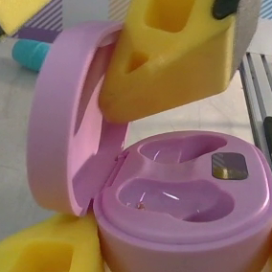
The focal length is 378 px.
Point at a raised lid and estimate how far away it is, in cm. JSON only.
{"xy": [61, 130], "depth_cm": 6.9}
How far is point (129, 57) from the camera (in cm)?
9.0
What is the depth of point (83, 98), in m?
0.08
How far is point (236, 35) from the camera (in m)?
0.09
